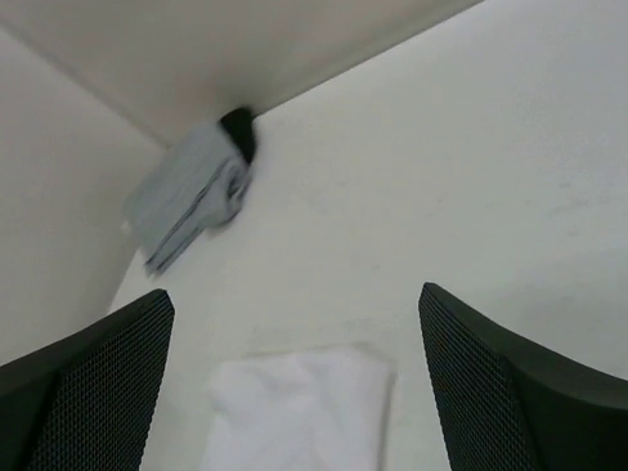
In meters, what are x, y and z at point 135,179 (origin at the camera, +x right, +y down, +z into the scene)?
(-0.337, -0.106, 0.953)

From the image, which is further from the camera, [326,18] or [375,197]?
[326,18]

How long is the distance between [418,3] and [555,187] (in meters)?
0.341

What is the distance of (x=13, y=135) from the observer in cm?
80.5

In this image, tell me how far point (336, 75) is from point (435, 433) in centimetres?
52.3

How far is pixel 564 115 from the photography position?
0.381 m

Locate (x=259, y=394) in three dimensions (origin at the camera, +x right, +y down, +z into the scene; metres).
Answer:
(-0.049, 0.142, 0.453)

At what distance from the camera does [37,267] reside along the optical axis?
0.796m

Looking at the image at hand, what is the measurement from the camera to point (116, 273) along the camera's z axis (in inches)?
35.09

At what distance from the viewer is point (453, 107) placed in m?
0.475

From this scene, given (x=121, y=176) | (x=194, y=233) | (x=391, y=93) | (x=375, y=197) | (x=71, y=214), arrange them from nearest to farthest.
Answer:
(x=375, y=197) < (x=391, y=93) < (x=194, y=233) < (x=71, y=214) < (x=121, y=176)

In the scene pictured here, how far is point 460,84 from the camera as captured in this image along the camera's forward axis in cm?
48.7

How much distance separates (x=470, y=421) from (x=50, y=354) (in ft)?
0.277

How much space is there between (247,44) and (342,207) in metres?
0.344

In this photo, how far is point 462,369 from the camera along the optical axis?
10.9 centimetres

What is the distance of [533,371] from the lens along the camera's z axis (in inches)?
3.29

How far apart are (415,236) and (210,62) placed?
0.503m

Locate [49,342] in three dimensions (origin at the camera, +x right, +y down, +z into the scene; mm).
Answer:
(-416, 169, 789)

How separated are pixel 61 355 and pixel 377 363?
0.311 meters

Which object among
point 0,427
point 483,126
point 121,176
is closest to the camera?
point 0,427

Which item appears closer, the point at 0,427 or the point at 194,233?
the point at 0,427

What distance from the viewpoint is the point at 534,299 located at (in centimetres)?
32.2

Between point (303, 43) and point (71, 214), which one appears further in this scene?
point (71, 214)
